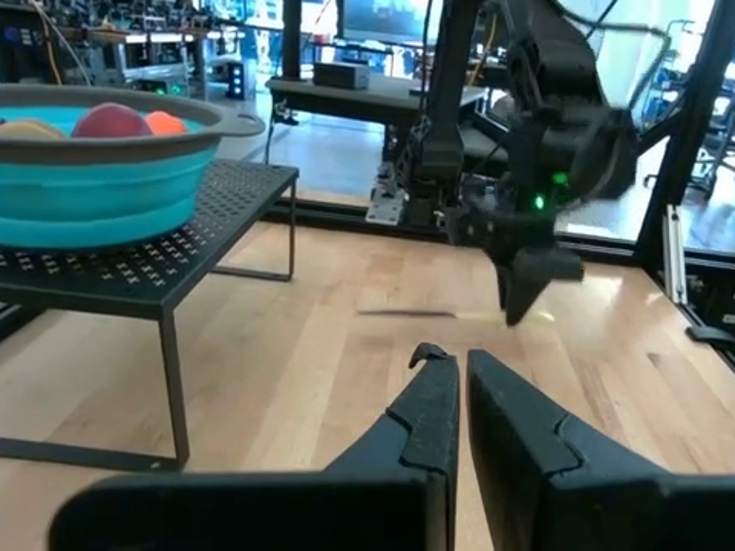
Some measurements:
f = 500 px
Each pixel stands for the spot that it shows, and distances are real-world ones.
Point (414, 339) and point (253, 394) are 0.174 metres apart.
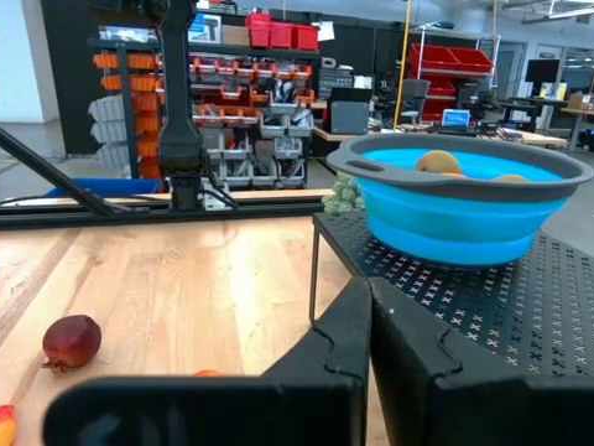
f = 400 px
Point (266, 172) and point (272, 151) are 0.139 metres apart.
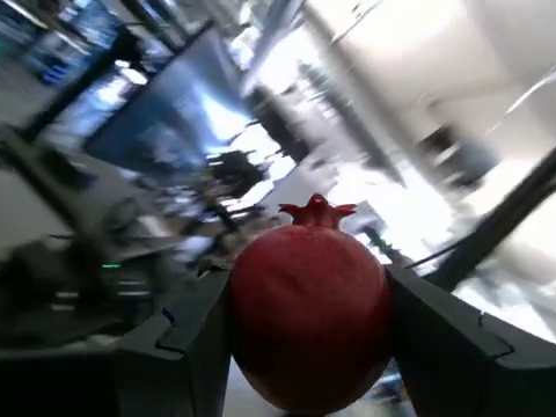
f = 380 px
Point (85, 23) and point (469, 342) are 5.327 metres apart.
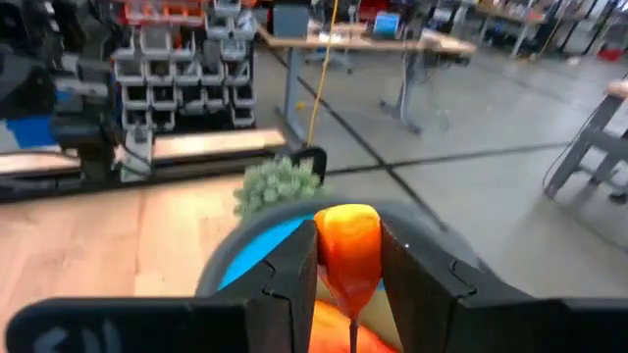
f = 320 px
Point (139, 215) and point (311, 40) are 1.886 metres apart.
